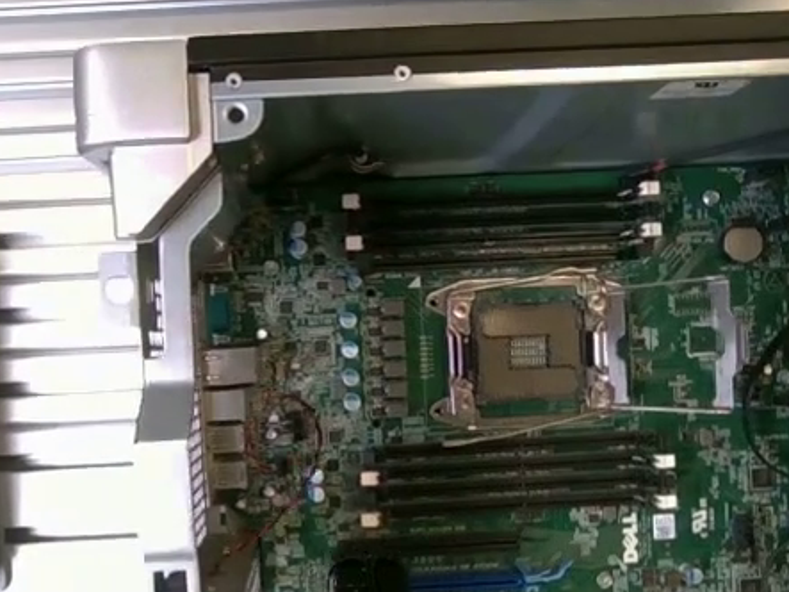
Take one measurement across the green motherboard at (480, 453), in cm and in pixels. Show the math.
Real size ≈ 25.9 cm
Opposite edges: (244, 461), (746, 445)
Size in the image = √((746 - 244)² + (461 - 445)²) = 502 px
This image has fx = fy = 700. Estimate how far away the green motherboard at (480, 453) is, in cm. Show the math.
Distance from the camera = focal length × real size / size in the image = 700 × 25.9 / 502 = 36.1 cm
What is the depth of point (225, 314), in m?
0.35
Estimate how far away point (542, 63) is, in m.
0.21
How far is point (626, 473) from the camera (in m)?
0.36
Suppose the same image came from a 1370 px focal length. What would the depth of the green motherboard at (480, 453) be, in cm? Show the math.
Distance from the camera = focal length × real size / size in the image = 1370 × 25.9 / 502 = 70.7 cm
